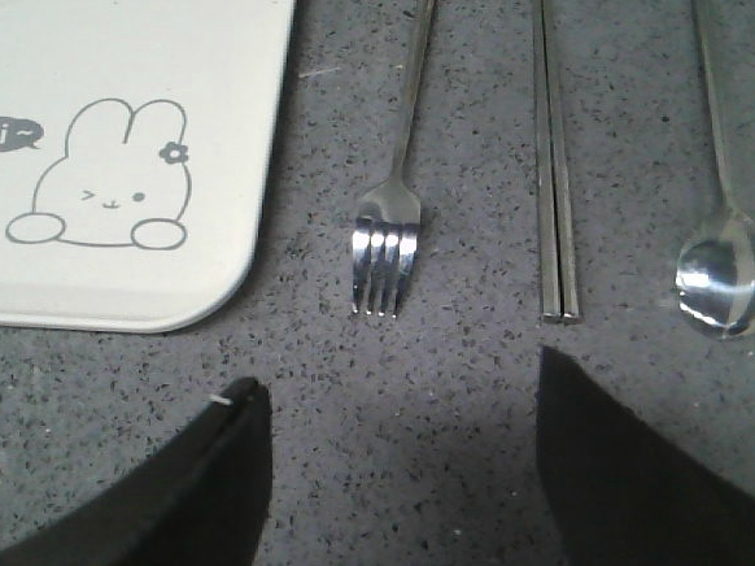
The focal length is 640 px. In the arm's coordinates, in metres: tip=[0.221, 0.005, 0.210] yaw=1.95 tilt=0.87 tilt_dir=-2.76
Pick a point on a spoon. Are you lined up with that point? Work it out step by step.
Spoon: at (727, 265)
Where the gripper would land if lowered straight down: (414, 500)
Offset right in the picture ~ 0.120 m
Offset up in the picture ~ 0.080 m
Picture right, in the arm's axes = (cos(yaw), sin(yaw)) = (cos(1.95), sin(1.95)) = (-0.370, 0.929)
Picture up, in the arm's axes = (-sin(yaw), cos(yaw)) = (-0.929, -0.370)
Move = offset right * picture right + offset up * picture up = 0.120 * (-0.370, 0.929) + 0.080 * (-0.929, -0.370) = (-0.119, 0.082) m
Target = tip + move = (0.221, 0.005) + (-0.119, 0.082) = (0.102, 0.087) m
Length of the move = sqrt((-0.119)**2 + 0.082**2) = 0.145 m
Lined up (within 0.02 m)? 0.145 >= 0.02, so no
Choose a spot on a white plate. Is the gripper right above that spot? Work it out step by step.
White plate: at (135, 59)
Where the gripper would land if lowered straight down: (414, 500)
Offset right in the picture ~ -0.117 m
Offset up in the picture ~ 0.183 m
Picture right, in the arm's axes = (cos(yaw), sin(yaw)) = (cos(1.95), sin(1.95)) = (-0.370, 0.929)
Picture up, in the arm's axes = (-sin(yaw), cos(yaw)) = (-0.929, -0.370)
Move = offset right * picture right + offset up * picture up = -0.117 * (-0.370, 0.929) + 0.183 * (-0.929, -0.370) = (-0.127, -0.176) m
Target = tip + move = (0.221, 0.005) + (-0.127, -0.176) = (0.094, -0.171) m
Length of the move = sqrt((-0.127)**2 + (-0.176)**2) = 0.217 m
Lined up (within 0.02 m)? 0.217 >= 0.02, so no
